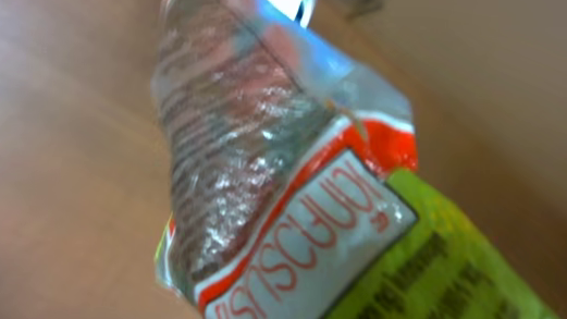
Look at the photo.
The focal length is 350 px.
Tell me how far into the scene point (151,50) sits, measured from the camera. In millimetres, please. Return JSON.

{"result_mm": 329}

Distance of point (57,11) from the lens in millimetres? Return JSON.

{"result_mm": 297}

What's the range from the camera to point (431,45) in millimetres? Return JSON.

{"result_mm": 385}

How far apart are point (151,50) and point (431,45) in real space, point to point in millimetres? Return JSON.

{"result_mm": 293}

Along the viewing direction, how far away is point (121,62) in millimetres? Return JSON.

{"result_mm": 316}

